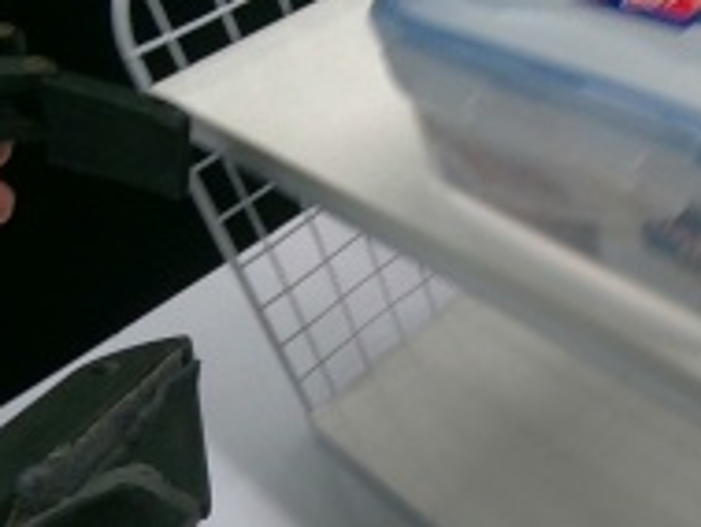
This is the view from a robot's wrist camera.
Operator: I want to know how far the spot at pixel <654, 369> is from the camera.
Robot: 0.153 meters
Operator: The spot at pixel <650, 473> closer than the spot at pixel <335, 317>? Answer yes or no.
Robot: yes
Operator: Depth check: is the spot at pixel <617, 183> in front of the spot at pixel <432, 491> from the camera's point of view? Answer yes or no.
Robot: yes
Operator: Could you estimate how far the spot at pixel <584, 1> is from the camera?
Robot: 0.166 meters
